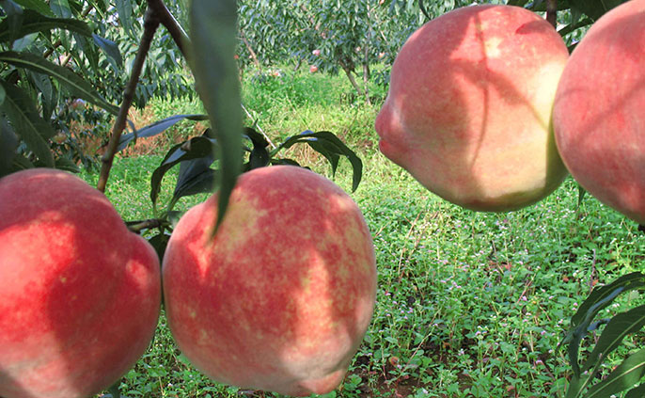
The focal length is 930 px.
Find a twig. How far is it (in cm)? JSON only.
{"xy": [129, 96], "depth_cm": 38.2}
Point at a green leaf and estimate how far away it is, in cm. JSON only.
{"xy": [327, 151], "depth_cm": 51.5}
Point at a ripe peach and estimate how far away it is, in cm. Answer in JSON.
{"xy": [477, 106], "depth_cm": 36.4}
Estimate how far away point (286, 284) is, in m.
0.361
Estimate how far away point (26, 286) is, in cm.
34.5
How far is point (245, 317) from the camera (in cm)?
36.0
